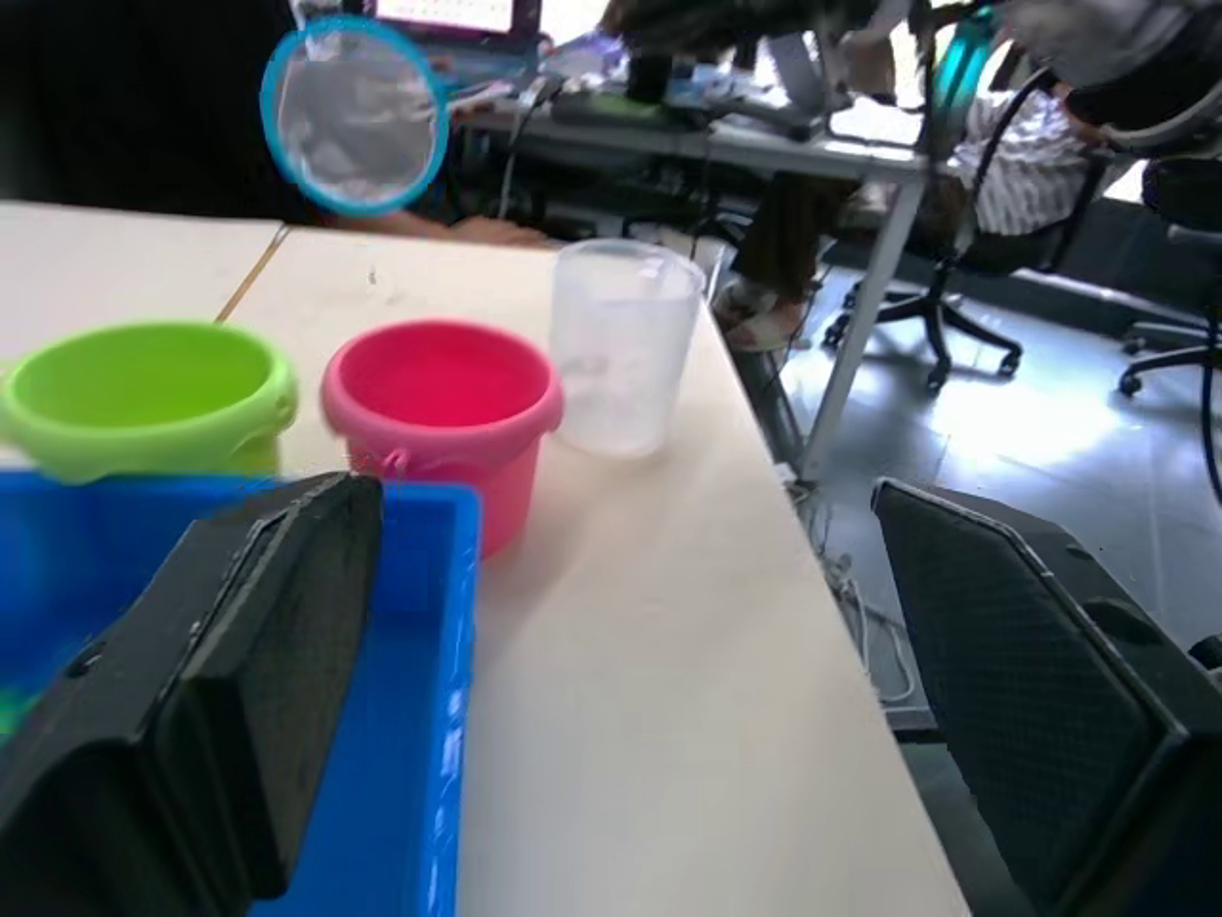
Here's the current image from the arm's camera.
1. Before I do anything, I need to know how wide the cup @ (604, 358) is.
Approximately 3.1 inches.
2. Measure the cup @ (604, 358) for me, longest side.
Approximately 5.4 inches.
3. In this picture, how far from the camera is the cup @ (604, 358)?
Approximately 16.9 inches.
